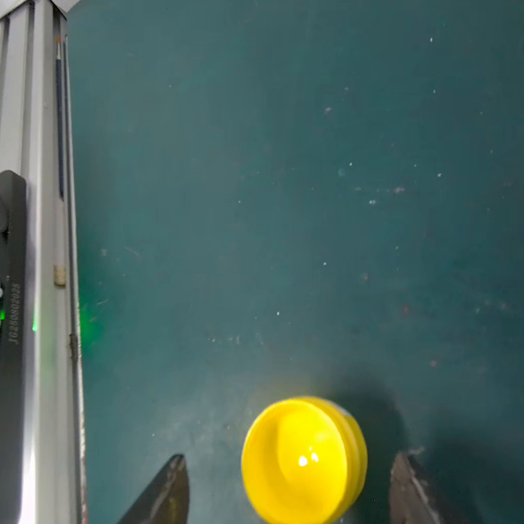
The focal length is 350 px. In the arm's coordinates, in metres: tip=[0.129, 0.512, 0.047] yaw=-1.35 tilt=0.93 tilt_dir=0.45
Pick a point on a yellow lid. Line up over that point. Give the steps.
Yellow lid: at (303, 468)
Where the gripper would land: (285, 474)
Gap right in the picture ≈ 0.006 m
Gap up in the picture ≈ 0.002 m
Picture right, in the arm's axes = (cos(yaw), sin(yaw)) = (cos(-1.35), sin(-1.35)) = (0.219, -0.976)
Picture up, in the arm's axes = (-sin(yaw), cos(yaw)) = (0.976, 0.219)
Move = gap right × picture right + gap up × picture up = 0.006 × (0.219, -0.976) + 0.002 × (0.976, 0.219) = (0.003, -0.005) m
New position = tip + move = (0.129, 0.512) + (0.003, -0.005) = (0.132, 0.507) m
Length of the move = √(0.003² + (-0.005)²) = 0.006 m
Lined up before moving (within 0.02 m)? 0.006 < 0.02, so yes
